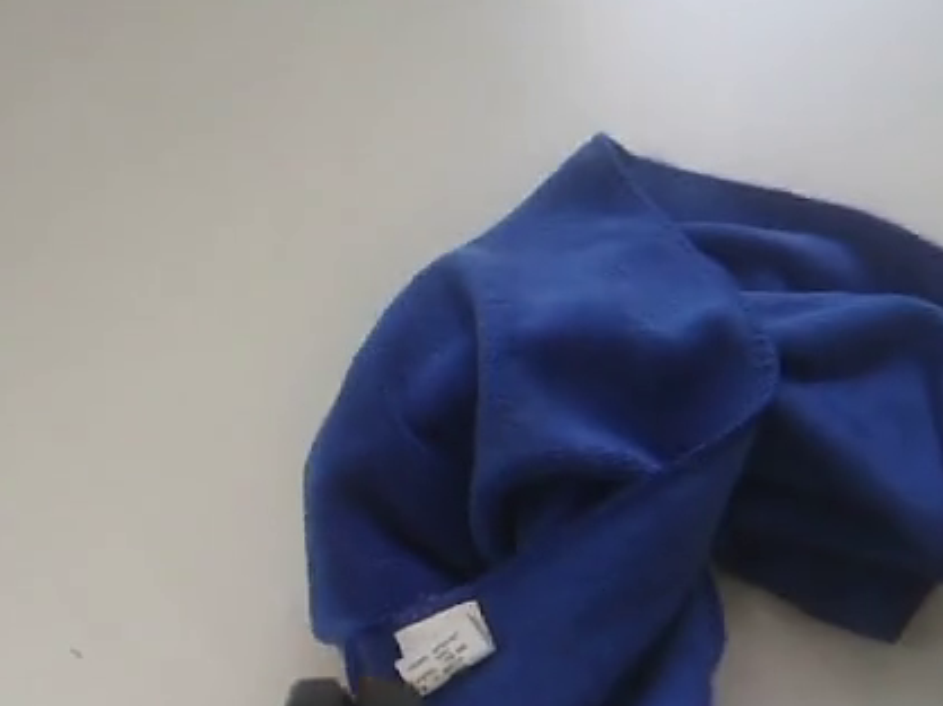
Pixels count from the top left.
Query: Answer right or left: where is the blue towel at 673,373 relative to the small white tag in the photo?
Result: Right
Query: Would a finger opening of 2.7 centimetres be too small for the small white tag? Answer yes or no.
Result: No
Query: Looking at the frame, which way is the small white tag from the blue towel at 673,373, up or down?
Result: Down
